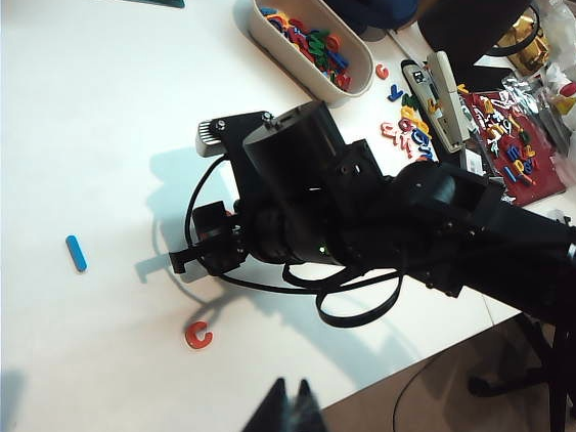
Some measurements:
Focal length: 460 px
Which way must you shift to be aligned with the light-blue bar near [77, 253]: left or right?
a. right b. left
b
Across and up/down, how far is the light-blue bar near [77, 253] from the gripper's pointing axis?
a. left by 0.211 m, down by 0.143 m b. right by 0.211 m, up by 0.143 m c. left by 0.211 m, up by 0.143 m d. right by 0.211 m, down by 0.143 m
a
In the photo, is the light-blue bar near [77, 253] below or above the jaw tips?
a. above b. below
a
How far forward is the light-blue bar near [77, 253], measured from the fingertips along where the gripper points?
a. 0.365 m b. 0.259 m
b
